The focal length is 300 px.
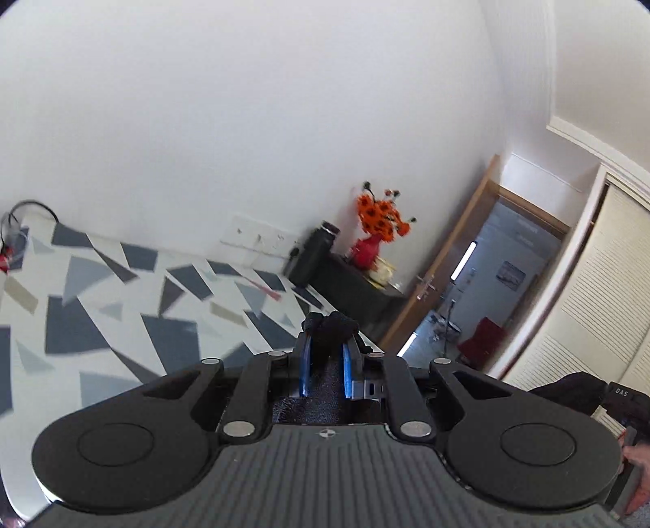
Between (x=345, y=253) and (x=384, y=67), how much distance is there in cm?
79.1

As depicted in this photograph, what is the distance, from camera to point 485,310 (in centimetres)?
349.3

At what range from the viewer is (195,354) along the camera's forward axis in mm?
449

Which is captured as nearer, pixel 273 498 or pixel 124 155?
pixel 273 498

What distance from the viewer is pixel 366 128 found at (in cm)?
101.1

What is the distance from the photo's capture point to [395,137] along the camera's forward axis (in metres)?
1.142

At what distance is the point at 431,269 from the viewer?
7.151 feet

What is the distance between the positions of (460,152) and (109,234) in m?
1.770

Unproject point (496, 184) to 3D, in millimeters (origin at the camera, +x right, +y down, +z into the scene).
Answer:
(1504, -755, 2318)

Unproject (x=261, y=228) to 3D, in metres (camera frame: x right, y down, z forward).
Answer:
(-0.204, -0.128, 0.933)

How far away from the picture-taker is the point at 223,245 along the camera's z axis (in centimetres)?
86.0

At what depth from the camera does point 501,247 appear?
3.433 meters

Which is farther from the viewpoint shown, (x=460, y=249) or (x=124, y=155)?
(x=460, y=249)

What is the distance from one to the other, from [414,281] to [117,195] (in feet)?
6.431

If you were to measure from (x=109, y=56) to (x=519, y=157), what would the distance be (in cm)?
315.1

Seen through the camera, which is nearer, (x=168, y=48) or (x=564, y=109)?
(x=168, y=48)

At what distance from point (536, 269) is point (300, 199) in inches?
135.89

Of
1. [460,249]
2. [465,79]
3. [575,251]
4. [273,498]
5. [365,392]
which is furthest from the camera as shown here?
[460,249]

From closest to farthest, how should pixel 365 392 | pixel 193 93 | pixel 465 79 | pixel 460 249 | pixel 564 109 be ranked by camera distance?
1. pixel 365 392
2. pixel 193 93
3. pixel 465 79
4. pixel 564 109
5. pixel 460 249

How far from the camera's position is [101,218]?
55.4 cm

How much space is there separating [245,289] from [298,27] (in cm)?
73.7

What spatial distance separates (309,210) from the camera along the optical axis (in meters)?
1.046

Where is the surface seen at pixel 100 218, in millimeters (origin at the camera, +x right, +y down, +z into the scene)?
(-525, -119, 553)
